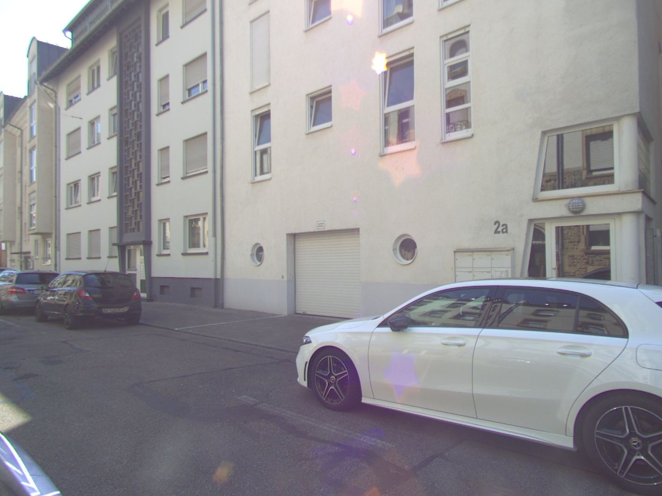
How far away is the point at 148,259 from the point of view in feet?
58.0

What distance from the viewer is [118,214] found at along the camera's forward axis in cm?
1944

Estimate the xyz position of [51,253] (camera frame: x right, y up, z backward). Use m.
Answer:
(-17.29, -0.34, -27.06)

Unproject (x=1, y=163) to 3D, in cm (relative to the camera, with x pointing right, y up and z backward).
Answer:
(-2672, 664, -3576)

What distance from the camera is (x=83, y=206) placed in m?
23.1

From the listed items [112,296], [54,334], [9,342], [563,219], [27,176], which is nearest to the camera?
[563,219]

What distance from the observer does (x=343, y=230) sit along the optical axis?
11100 mm

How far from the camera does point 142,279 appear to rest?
60.2 feet

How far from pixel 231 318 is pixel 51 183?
2145cm

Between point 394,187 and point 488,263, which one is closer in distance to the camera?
point 488,263

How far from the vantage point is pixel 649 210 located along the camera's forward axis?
257 inches

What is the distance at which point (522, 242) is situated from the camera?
7613 mm

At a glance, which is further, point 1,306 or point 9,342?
point 1,306

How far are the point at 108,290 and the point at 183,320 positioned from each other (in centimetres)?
213

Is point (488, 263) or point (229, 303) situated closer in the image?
point (488, 263)

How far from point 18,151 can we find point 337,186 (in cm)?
3570

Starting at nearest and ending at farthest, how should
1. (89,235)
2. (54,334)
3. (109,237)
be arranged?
(54,334)
(109,237)
(89,235)

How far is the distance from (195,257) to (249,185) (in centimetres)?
383

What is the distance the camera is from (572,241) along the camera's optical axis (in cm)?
940

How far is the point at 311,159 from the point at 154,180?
912 centimetres

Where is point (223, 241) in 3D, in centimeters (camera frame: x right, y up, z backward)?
(-352, 20, -1417)

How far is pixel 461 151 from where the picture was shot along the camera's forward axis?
27.8 feet

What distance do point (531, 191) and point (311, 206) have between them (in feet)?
18.7
